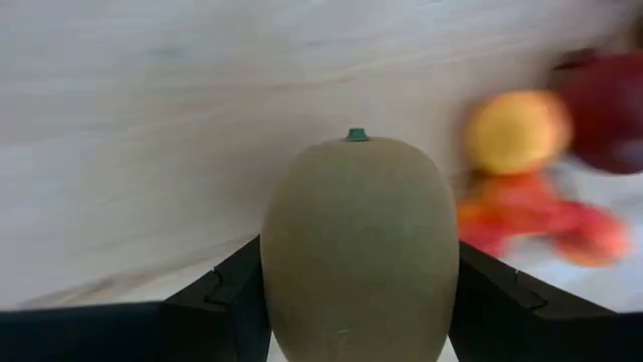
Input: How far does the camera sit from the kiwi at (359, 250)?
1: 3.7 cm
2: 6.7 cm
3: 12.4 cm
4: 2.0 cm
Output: 2
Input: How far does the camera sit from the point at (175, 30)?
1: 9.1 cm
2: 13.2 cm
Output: 1
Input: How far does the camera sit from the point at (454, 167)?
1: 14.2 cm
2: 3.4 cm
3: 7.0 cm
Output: 1
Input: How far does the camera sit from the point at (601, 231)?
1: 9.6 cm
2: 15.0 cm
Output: 2
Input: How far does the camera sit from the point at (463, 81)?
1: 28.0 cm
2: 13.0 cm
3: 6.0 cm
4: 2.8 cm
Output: 2
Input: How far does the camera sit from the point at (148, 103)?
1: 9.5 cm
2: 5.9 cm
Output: 1
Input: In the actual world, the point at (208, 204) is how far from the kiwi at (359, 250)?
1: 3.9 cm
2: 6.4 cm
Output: 2
